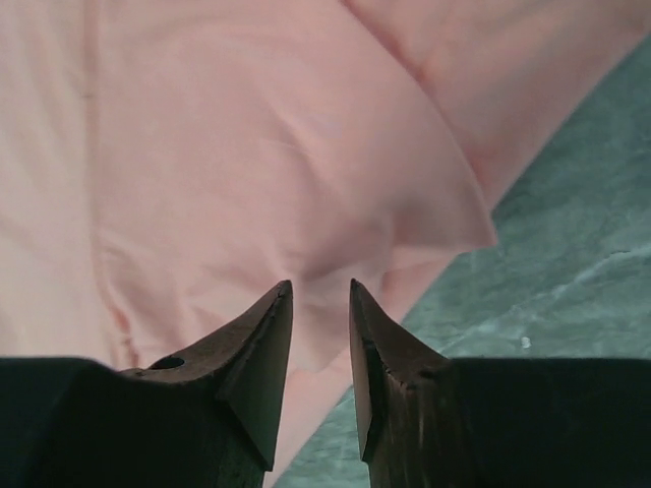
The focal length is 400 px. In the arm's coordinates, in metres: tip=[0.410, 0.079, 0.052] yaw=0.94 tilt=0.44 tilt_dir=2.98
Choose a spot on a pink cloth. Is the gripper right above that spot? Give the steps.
Pink cloth: at (204, 151)
Spot straight below the gripper: (339, 246)
Gap right in the image ≈ -0.060 m
Gap up in the image ≈ 0.040 m
Image right, in the arm's axes = (cos(yaw), sin(yaw)) = (cos(0.94), sin(0.94)) = (0.590, 0.808)
Image up, in the arm's axes = (-sin(yaw), cos(yaw)) = (-0.808, 0.590)
Move = gap right * image right + gap up * image up = -0.060 * (0.590, 0.808) + 0.040 * (-0.808, 0.590) = (-0.068, -0.025) m
New position = tip + move = (0.410, 0.079) + (-0.068, -0.025) = (0.342, 0.054) m
Distance to move = sqrt((-0.068)^2 + (-0.025)^2) = 0.072 m
Lined up (within 0.02 m)? 0.072 >= 0.02, so no
